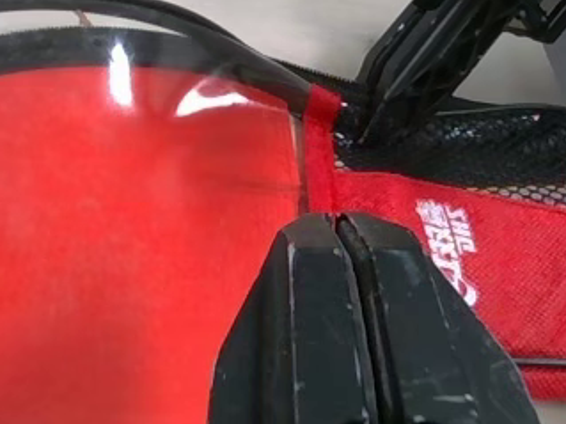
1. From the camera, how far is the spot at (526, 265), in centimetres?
22.7
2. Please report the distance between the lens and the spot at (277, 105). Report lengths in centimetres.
24.4
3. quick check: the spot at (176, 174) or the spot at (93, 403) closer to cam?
spot at (93, 403)
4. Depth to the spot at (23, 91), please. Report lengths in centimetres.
23.0
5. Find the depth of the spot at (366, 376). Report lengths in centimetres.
6.3
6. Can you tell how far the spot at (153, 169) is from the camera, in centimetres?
22.7
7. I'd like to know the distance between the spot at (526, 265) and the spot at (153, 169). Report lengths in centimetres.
12.5
